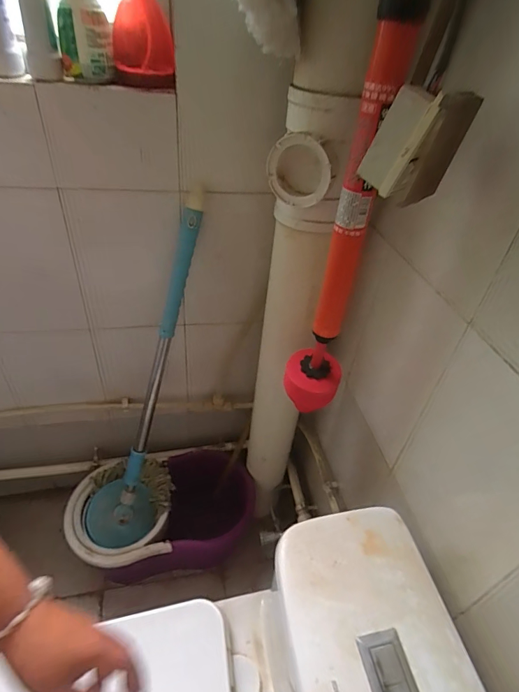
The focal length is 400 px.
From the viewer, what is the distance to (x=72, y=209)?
2.333 ft

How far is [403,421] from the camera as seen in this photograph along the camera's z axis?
602 mm

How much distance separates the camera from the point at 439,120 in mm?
326

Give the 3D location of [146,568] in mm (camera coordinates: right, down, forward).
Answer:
(-296, 582, 1055)

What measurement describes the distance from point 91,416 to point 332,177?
801 millimetres

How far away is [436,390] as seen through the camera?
0.524m

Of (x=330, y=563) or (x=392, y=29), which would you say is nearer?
(x=392, y=29)

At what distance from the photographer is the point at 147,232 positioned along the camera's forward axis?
0.780m

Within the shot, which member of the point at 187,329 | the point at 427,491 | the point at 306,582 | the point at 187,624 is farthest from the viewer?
the point at 187,329

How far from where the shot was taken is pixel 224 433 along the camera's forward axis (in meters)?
1.107

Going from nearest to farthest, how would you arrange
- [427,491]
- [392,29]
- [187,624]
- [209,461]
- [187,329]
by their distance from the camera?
[392,29] → [427,491] → [187,624] → [187,329] → [209,461]

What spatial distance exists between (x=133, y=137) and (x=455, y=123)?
2.009ft

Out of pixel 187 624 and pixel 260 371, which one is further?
pixel 260 371

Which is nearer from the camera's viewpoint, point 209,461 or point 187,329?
point 187,329

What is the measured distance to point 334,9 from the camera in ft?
1.450

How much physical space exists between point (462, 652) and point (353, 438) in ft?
1.331

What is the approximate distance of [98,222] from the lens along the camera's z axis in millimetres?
745

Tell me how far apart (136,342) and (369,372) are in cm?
51.0

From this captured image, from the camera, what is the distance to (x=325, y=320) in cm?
56.0

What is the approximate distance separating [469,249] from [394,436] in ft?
1.007

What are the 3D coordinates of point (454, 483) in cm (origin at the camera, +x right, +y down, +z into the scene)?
(24.8, 17.5, 50.7)

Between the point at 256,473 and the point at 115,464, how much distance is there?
36.2 centimetres

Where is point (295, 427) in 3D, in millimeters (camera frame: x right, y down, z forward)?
(88, 197, 965)
